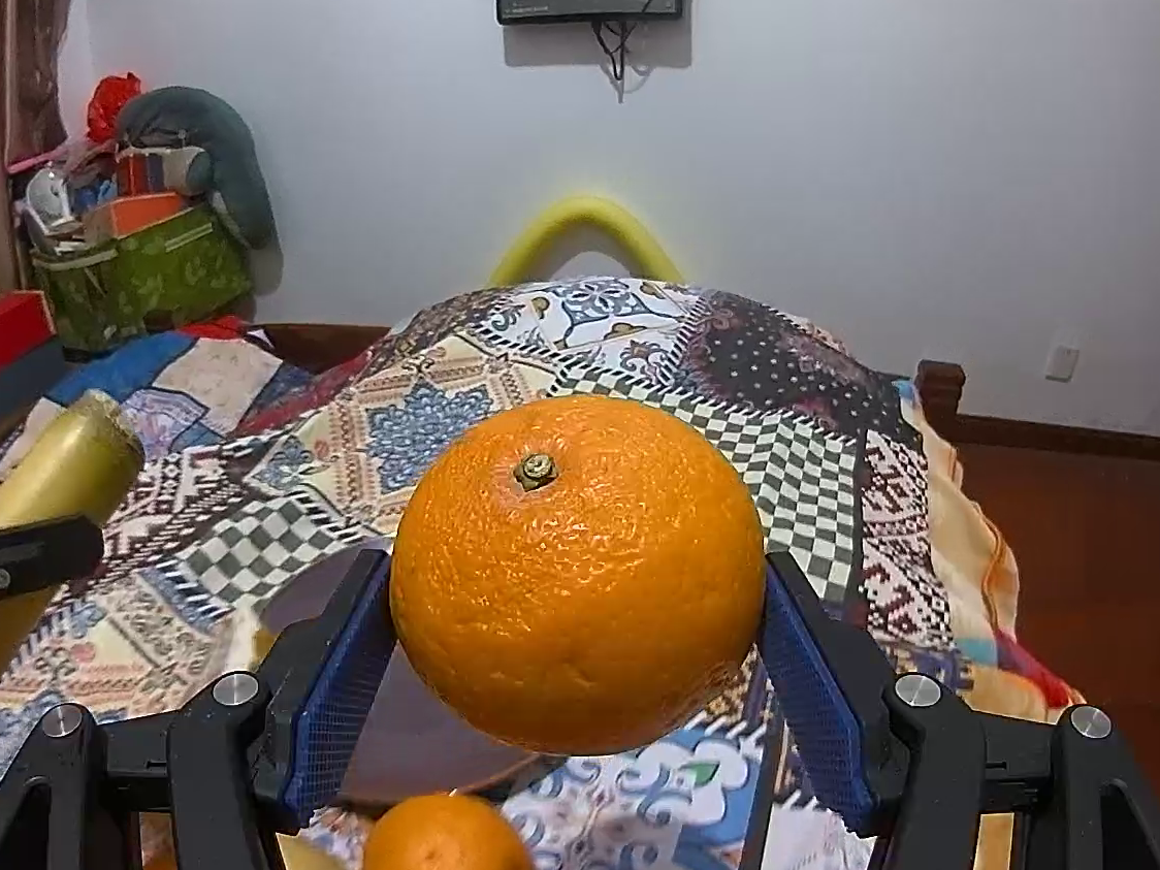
1 inch: is the orange located at (575, 581) wider than that? Answer yes or no.

yes

From this vantage point, how far off is the orange located at (575, 581) (inches)? Round it. Reply in plain English.

3 inches, roughly.

